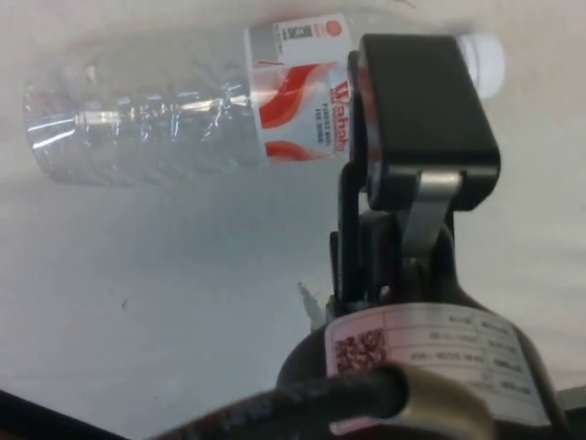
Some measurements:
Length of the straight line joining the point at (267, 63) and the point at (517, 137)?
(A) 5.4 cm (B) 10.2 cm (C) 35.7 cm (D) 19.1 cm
(D) 19.1 cm
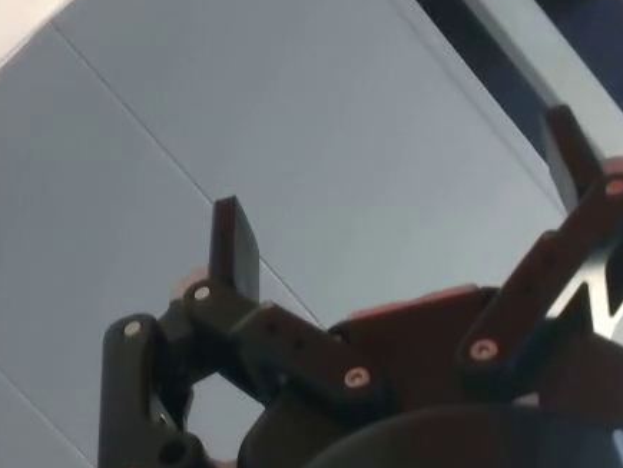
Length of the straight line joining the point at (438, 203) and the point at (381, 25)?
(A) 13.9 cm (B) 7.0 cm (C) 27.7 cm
(C) 27.7 cm
